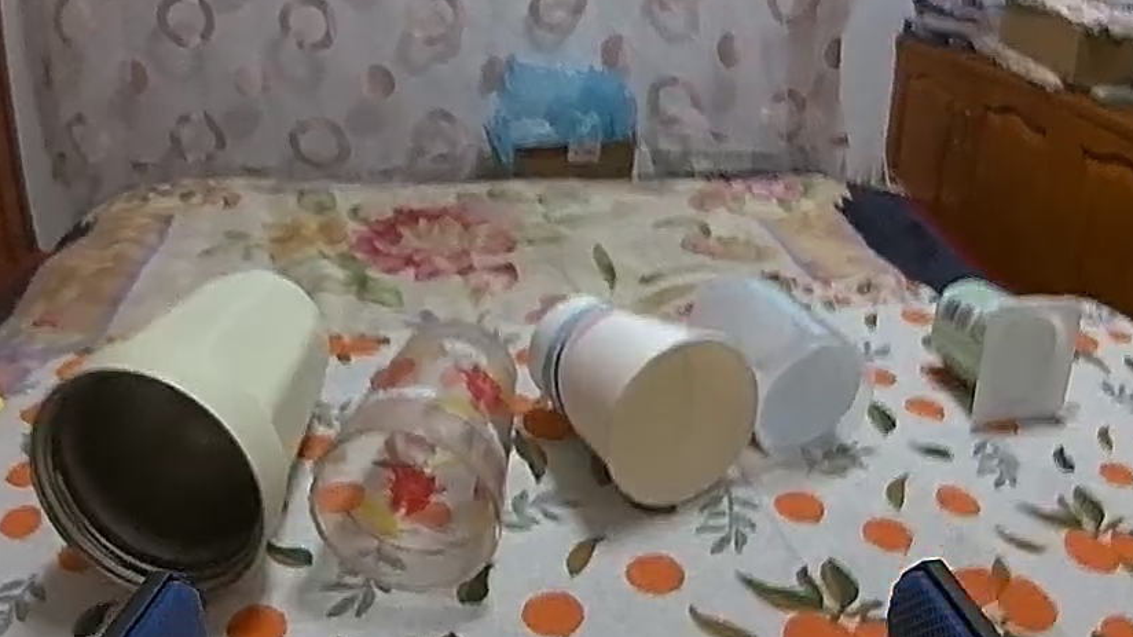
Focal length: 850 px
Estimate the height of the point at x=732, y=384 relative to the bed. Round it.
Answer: Roughly 5 cm.
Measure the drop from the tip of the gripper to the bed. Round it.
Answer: Roughly 12 cm.
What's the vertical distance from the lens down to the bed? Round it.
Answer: Roughly 21 cm.
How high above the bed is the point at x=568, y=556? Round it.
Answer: Roughly 0 cm.
